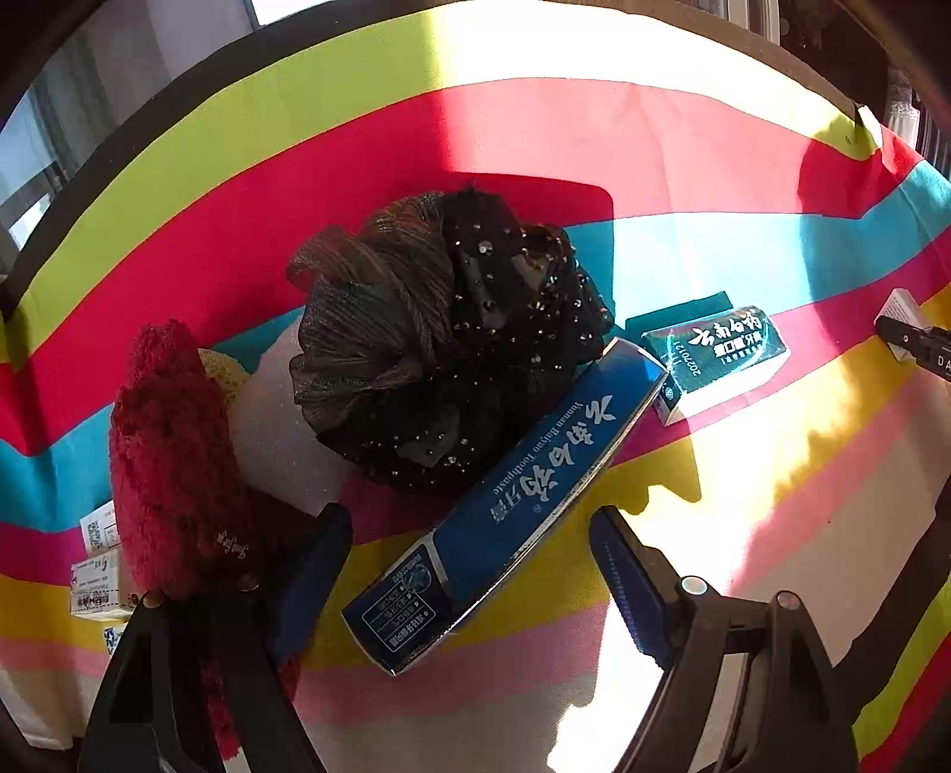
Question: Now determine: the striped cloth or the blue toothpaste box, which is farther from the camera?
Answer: the striped cloth

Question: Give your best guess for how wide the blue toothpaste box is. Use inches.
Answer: approx. 0.9 inches

